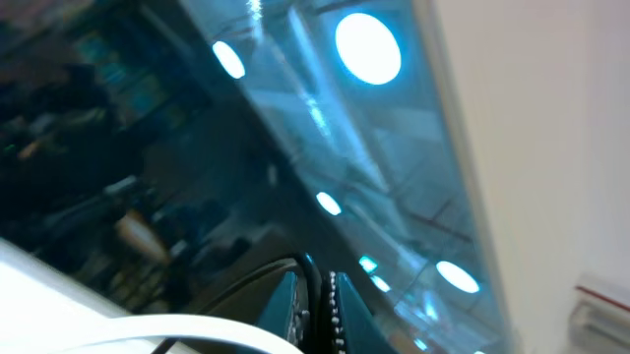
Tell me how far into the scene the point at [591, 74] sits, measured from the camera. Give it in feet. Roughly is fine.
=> 5 feet
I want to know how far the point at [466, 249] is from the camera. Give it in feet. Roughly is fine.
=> 5 feet
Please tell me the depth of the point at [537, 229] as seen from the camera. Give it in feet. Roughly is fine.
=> 5 feet
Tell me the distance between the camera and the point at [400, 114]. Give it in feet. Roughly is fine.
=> 4 feet
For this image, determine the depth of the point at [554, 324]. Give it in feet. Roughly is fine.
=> 8 feet
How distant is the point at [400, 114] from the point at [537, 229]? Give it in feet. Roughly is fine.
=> 4 feet
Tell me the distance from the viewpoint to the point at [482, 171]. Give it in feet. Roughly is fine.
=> 4 feet
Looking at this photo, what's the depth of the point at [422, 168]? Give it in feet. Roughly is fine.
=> 4 feet
